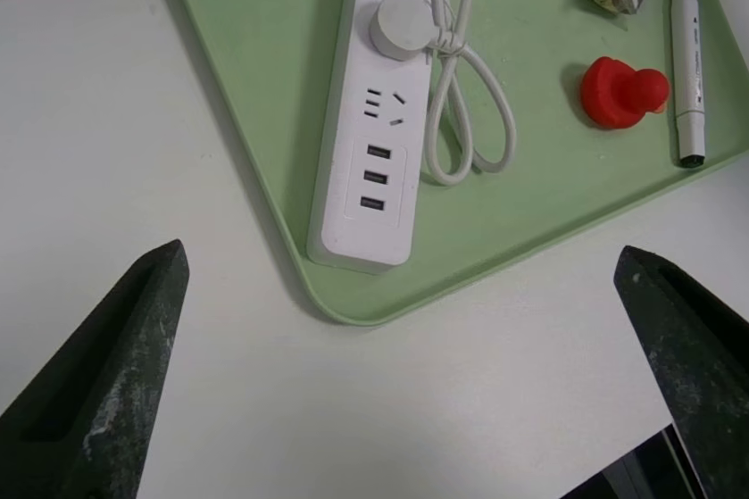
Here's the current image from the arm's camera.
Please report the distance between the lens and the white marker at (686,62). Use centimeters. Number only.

40.4

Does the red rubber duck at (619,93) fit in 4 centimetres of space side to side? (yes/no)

No

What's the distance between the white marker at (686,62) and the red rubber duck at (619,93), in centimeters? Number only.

8.5

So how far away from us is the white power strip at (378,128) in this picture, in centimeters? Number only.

29.8

